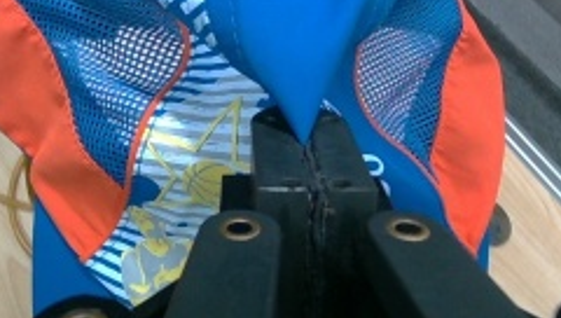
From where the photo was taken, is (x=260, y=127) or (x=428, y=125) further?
(x=428, y=125)

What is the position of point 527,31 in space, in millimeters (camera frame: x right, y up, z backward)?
(727, 378, -1511)

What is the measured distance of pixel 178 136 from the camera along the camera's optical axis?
0.127 meters

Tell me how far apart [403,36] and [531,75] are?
57.96 inches

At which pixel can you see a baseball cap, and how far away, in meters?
(225, 57), 0.111 meters

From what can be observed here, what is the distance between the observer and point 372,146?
0.133m

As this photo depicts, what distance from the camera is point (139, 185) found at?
0.135 m

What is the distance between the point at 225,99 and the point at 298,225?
0.048 metres

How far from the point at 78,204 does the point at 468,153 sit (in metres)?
0.114

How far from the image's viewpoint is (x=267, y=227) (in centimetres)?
7.2

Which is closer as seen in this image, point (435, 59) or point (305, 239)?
point (305, 239)

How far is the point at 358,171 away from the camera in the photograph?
87 mm

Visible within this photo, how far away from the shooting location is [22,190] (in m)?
0.420

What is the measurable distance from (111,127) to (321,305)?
7.6 cm

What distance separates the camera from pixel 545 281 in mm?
498

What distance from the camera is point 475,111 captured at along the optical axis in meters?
0.155

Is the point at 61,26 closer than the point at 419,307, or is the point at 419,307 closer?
the point at 419,307

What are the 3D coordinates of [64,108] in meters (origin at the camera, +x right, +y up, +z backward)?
(-0.060, 0.014, -0.137)
